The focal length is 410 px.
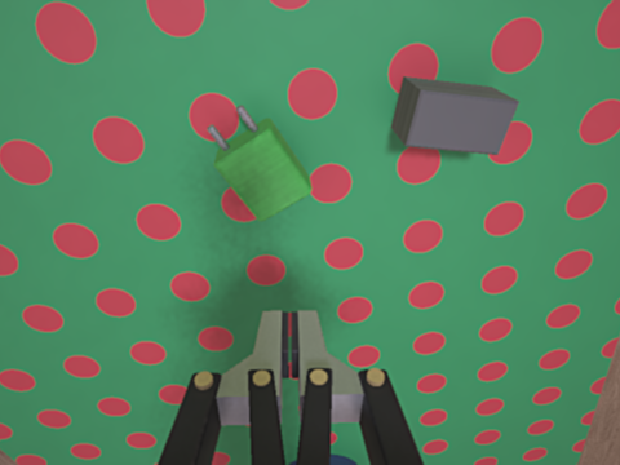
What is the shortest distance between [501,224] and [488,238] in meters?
0.013

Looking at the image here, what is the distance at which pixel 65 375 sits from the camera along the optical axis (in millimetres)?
325

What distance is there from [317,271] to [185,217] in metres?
0.098

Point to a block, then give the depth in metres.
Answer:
[452,115], 0.202 metres

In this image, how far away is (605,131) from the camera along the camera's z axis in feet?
0.818

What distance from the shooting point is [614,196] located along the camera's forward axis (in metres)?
0.277

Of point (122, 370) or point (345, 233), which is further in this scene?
point (122, 370)

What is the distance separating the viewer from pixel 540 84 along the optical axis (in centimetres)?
23.0

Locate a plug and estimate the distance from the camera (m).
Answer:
[261,167], 0.216 m

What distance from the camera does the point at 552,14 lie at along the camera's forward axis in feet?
0.691

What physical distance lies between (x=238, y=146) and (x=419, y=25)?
0.111 metres

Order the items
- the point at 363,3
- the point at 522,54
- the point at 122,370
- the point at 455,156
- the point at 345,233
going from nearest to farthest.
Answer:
the point at 363,3, the point at 522,54, the point at 455,156, the point at 345,233, the point at 122,370

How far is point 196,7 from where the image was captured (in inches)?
7.64

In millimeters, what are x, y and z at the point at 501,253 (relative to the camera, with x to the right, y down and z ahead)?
(138, 15, 295)

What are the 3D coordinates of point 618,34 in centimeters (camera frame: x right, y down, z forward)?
(16.4, -10.6, 21.9)

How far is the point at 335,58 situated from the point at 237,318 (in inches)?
7.68

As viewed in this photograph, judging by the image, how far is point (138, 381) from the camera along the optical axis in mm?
337

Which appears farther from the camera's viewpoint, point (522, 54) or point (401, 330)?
point (401, 330)

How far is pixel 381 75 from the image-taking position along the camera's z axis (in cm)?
21.9
